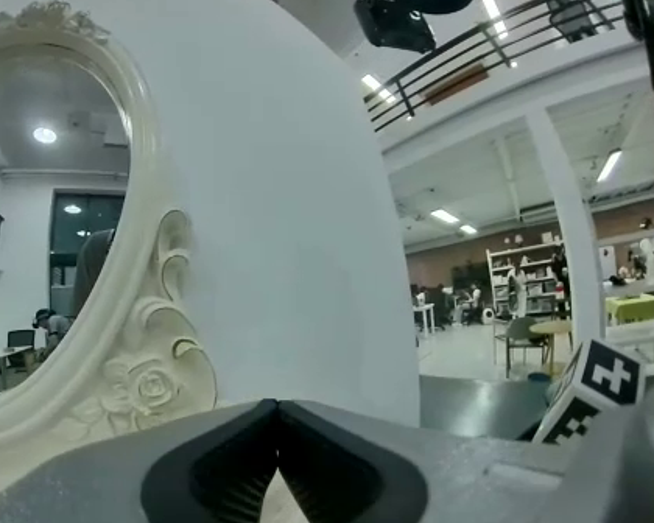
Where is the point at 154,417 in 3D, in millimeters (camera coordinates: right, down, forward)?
(-200, 189, 198)

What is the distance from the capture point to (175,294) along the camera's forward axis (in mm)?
257

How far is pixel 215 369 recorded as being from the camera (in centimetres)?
30.9

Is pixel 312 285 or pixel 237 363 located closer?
pixel 237 363

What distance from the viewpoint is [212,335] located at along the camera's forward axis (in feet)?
1.044

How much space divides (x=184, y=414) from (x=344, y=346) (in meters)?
0.373

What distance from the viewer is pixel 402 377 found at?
70.1 cm

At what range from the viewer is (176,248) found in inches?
10.63

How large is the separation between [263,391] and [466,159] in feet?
11.761

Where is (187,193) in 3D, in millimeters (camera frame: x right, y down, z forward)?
(-213, -112, 325)

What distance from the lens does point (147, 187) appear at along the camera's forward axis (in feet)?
0.829

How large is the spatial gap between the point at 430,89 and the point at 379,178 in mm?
3115

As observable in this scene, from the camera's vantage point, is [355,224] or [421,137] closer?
[355,224]

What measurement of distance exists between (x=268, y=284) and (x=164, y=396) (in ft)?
0.818

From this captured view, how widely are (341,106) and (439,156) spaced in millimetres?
2476

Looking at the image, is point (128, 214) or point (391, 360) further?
point (391, 360)

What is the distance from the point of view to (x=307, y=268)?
1.598 ft

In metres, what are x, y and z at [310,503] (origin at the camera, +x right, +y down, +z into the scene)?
(-0.001, 0.099, 0.069)

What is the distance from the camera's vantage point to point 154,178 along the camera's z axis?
0.856 ft

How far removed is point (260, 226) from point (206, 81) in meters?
0.327

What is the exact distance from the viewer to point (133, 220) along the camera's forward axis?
23.4 centimetres

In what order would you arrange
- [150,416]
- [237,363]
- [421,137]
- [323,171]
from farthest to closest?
[421,137] → [323,171] → [237,363] → [150,416]

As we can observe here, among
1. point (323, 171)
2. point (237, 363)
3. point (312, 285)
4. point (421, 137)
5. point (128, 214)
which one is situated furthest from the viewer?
point (421, 137)
